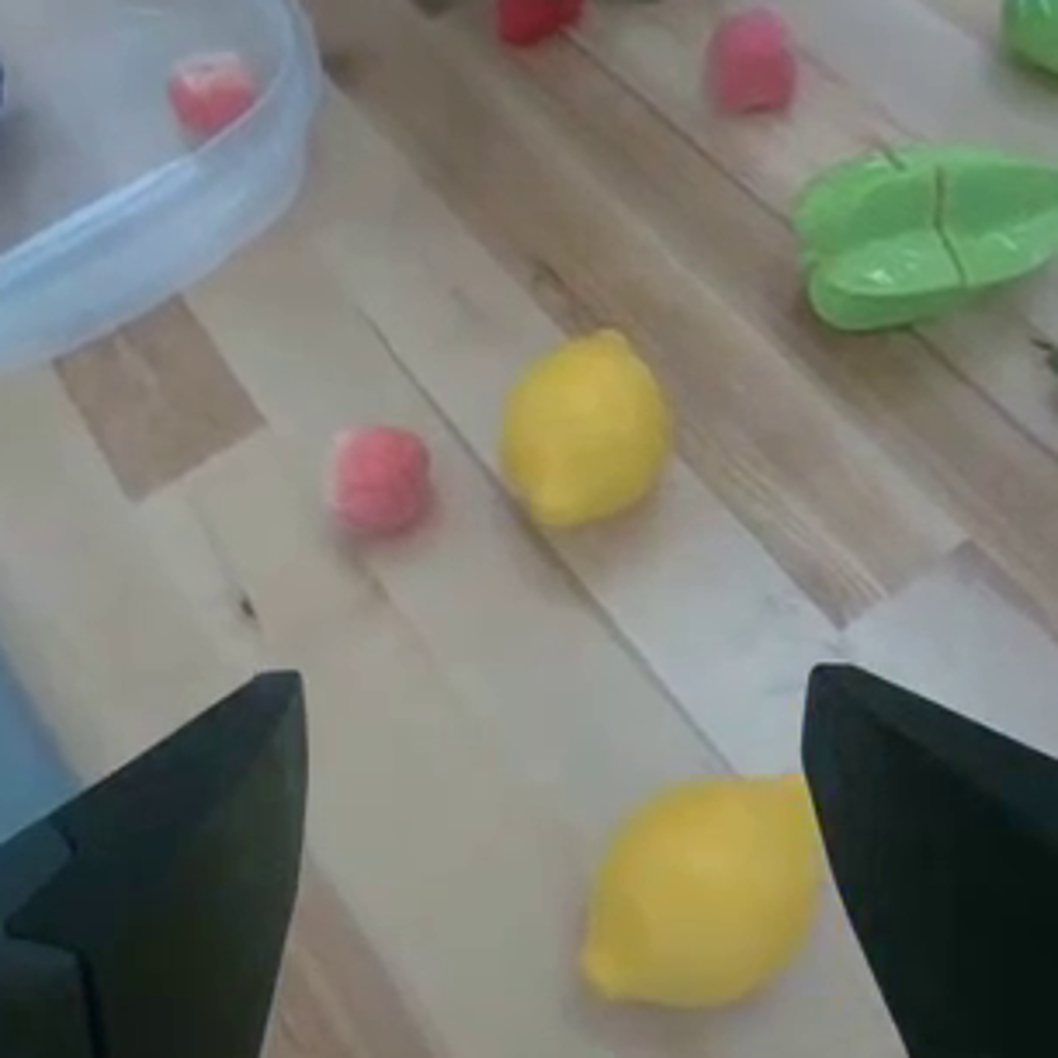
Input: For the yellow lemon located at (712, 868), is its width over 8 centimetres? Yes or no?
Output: no
